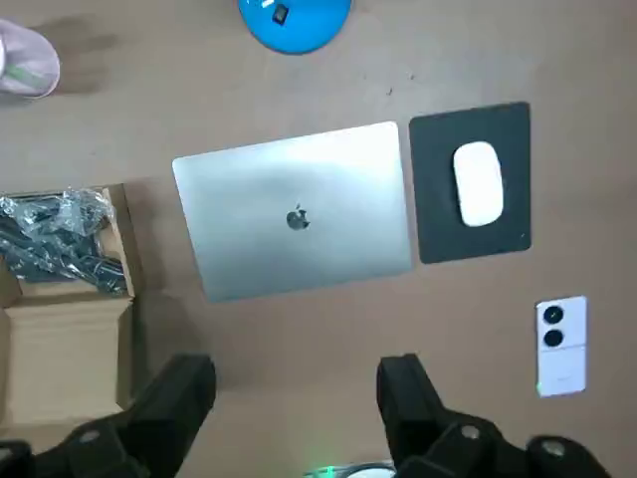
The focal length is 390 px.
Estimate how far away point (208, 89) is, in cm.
50.1
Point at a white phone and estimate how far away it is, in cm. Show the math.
Pixel: (560, 318)
Edges: (537, 346), (586, 346)
Span in the image = 586 - 537 = 49 px
Actual span ≈ 7.8 cm
Distance from the camera = focal length × actual span / span in the image = 390 × 7.8 / 49 = 62.1 cm
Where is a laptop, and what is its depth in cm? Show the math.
Pixel: (297, 213)
Edges: (189, 232), (405, 196)
Span in the image = √((405 - 189)² + (232 - 196)²) = 219 px
Actual span ≈ 30.7 cm
Distance from the camera = focal length × actual span / span in the image = 390 × 30.7 / 219 = 54.7 cm
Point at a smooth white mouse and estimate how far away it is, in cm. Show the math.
Pixel: (476, 164)
Edges: (473, 142), (485, 224)
Span in the image = √((485 - 473)² + (224 - 142)²) = 83 px
Actual span ≈ 11.2 cm
Distance from the camera = focal length × actual span / span in the image = 390 × 11.2 / 83 = 52.6 cm
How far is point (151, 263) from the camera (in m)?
0.559
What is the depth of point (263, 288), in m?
0.568
